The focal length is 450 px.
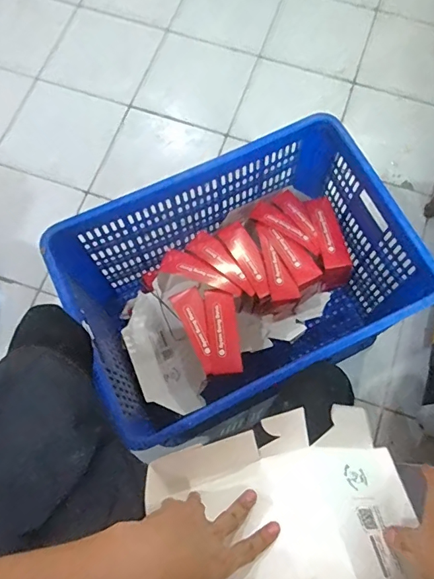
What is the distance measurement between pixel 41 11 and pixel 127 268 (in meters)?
1.026

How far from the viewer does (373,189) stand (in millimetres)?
856

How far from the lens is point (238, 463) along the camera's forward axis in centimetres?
49.8

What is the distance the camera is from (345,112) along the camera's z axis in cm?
135.4

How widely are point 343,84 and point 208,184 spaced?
75.7 centimetres

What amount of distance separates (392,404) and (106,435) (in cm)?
76.7

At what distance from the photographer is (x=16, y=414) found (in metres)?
0.533

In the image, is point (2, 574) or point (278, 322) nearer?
point (2, 574)

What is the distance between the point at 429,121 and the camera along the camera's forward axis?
4.388 feet

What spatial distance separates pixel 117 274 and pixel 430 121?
3.316 feet

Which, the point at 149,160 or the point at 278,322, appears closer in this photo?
the point at 278,322

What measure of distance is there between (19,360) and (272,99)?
42.47 inches

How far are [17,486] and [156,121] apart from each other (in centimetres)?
112.1

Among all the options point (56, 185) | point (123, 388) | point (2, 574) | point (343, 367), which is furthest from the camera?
point (56, 185)

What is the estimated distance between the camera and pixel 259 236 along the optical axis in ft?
3.130

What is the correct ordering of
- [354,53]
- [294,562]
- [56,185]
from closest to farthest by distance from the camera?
1. [294,562]
2. [56,185]
3. [354,53]

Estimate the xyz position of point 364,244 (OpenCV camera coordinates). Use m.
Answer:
(0.311, -0.095, 0.952)

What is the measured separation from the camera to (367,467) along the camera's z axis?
53.2cm

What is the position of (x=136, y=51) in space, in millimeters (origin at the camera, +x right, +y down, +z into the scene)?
(-244, -721, 1408)

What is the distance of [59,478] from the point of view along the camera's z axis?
476 millimetres

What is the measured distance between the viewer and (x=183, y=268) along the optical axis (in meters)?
0.918

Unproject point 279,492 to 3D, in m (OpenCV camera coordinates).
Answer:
(0.067, 0.218, 0.479)
